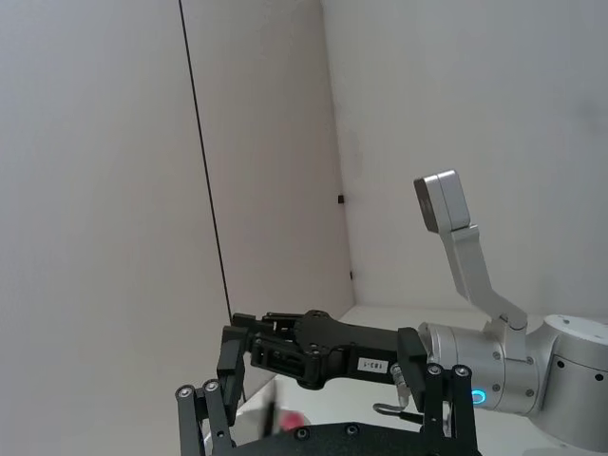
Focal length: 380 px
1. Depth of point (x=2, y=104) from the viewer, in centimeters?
29.8
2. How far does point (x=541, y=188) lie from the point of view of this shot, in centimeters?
64.4
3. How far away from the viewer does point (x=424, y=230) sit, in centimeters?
75.7
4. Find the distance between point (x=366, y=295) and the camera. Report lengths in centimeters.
85.0
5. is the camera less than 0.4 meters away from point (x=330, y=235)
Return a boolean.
false
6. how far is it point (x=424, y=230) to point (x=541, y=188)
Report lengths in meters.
0.216
